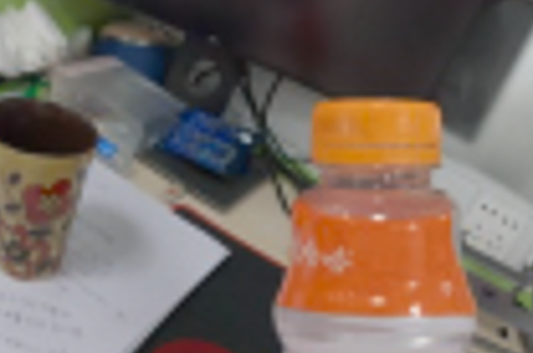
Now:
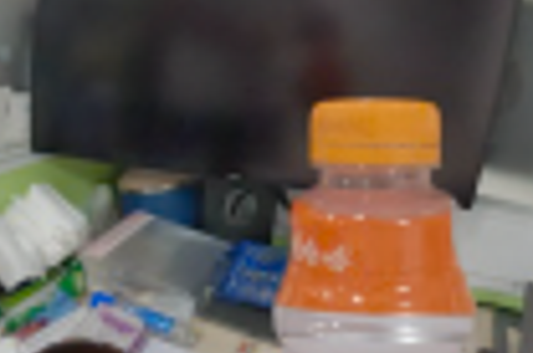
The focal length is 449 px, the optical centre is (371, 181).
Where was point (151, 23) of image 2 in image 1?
out of view
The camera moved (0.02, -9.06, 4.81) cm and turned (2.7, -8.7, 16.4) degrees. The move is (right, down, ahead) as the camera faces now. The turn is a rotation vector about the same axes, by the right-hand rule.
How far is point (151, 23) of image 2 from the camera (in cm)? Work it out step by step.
Same point in image 1: out of view, so can't triangulate
Depth ≈ 41.6 cm
